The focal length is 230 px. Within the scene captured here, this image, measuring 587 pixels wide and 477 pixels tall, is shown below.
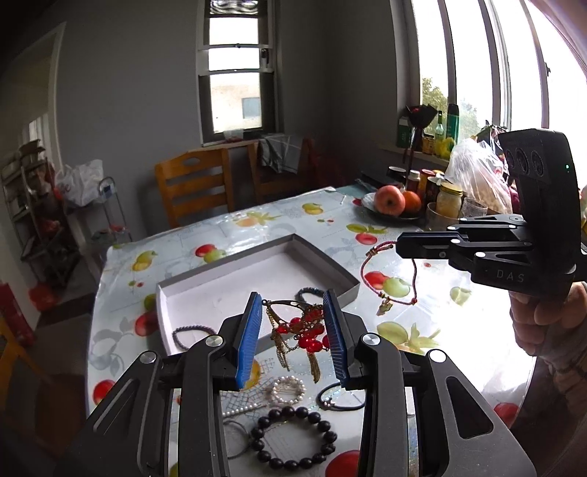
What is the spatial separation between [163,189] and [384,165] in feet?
3.962

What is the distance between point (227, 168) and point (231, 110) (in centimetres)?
44.9

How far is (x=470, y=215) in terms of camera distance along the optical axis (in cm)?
46.5

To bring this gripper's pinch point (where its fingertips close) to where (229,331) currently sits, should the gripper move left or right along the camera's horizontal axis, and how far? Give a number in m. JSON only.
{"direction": "left", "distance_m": 0.027}

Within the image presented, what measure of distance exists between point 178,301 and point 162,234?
300mm

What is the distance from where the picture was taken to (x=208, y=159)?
1112 millimetres

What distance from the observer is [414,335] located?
0.279 meters

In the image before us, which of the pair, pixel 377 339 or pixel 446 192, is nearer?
pixel 377 339

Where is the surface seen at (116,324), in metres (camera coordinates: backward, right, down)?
(-0.291, -0.317, 0.147)

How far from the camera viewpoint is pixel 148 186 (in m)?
1.089

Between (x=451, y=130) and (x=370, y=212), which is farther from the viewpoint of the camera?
(x=451, y=130)

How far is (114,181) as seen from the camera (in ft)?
2.928

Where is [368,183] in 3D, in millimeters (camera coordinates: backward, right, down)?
(-814, 288, -228)

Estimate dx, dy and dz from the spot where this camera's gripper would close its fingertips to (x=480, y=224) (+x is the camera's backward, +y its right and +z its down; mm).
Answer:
(-17, 164, -51)

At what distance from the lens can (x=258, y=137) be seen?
4.232 ft

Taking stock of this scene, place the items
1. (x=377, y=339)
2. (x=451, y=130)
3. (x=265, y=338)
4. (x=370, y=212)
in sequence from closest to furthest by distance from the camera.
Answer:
(x=377, y=339) < (x=265, y=338) < (x=370, y=212) < (x=451, y=130)

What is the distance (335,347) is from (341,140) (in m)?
1.541

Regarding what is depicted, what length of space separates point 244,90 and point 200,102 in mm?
305

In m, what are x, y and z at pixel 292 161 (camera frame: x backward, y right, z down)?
(-1.281, -0.005, -0.482)

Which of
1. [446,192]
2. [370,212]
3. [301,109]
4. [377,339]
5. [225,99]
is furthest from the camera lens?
[301,109]

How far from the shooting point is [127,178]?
0.997 meters

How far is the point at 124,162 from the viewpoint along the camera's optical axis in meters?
0.949

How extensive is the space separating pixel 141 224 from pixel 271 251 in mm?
1128

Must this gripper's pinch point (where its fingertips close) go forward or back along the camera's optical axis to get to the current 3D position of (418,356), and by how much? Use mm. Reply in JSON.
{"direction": "back", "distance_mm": 61}

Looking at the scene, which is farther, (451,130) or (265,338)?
(451,130)

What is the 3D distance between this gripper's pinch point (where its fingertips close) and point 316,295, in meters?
0.242

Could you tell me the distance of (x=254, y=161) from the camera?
1.208 meters
